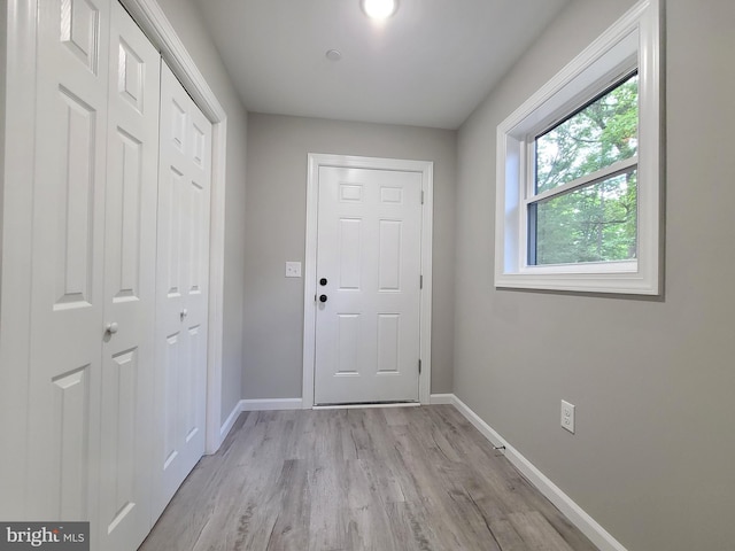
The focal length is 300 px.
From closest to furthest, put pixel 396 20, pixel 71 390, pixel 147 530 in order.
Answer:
1. pixel 71 390
2. pixel 147 530
3. pixel 396 20

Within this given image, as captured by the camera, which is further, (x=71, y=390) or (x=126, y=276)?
(x=126, y=276)

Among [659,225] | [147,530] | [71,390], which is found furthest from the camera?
[147,530]

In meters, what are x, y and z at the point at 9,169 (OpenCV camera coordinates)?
(-0.78, -0.23, 0.66)

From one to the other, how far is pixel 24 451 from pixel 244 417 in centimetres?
173

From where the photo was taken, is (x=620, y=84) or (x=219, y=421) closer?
(x=620, y=84)

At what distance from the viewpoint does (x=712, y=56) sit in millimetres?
887

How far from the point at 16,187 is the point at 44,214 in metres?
0.08

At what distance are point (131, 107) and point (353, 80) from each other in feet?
4.53

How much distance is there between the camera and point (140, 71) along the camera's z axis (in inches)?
44.2

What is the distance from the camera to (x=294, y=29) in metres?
1.59

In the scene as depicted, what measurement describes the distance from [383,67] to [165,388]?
212cm

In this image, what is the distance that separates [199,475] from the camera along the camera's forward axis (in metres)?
1.59

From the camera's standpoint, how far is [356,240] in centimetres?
254

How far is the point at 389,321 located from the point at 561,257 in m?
1.37

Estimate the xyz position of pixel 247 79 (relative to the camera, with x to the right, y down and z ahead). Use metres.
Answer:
(-0.81, -1.31, 2.02)

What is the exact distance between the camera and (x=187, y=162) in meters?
1.51

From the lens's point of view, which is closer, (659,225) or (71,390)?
(71,390)

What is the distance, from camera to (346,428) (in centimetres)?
214

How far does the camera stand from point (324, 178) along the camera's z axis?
2502 millimetres

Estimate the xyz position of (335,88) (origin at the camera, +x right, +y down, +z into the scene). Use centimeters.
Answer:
(-22, -130, 209)

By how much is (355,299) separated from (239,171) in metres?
1.32

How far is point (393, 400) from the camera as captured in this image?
2.57 metres
